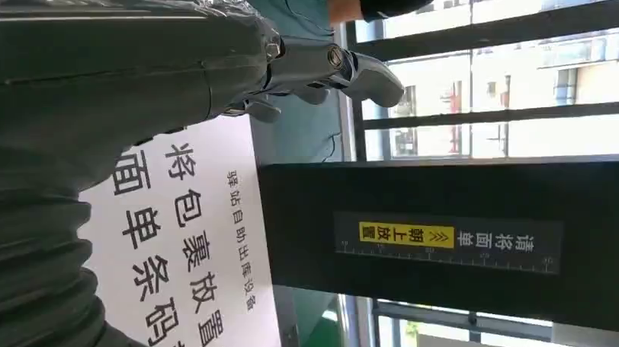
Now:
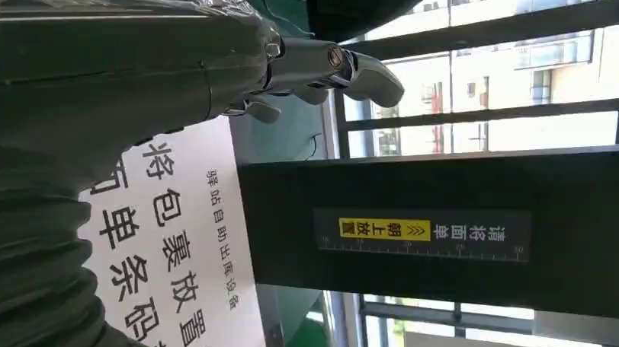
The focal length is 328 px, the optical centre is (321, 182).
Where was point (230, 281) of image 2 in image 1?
[248, 282]
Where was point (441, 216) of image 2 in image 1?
[466, 223]
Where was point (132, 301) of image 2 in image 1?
[153, 301]
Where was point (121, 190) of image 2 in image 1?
[144, 191]
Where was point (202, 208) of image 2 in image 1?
[222, 208]
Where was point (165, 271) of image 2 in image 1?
[185, 271]
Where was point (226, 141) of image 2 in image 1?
[246, 142]
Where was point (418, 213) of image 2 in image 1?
[441, 219]
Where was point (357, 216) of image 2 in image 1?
[377, 220]
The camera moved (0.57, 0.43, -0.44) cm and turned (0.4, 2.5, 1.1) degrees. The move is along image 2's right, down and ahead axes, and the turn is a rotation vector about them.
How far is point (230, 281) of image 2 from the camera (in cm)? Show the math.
Match in image 1: (248, 282)
Lens distortion: small
With the camera's turn undone = (248, 282) rotated by (-0.4, -2.5, -1.1) degrees = (235, 287)
Shift in y = 287 − 281 = 6 px, too small to triangulate
Depth by eye ≈ 31.6 cm
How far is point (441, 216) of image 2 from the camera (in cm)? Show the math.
Match in image 1: (466, 223)
Lens distortion: small
With the camera's turn undone = (466, 223) rotated by (-0.4, -2.5, -1.1) degrees = (450, 222)
Shift in x = 450 − 441 = 9 px, too small to triangulate
Depth by eye ≈ 26.5 cm
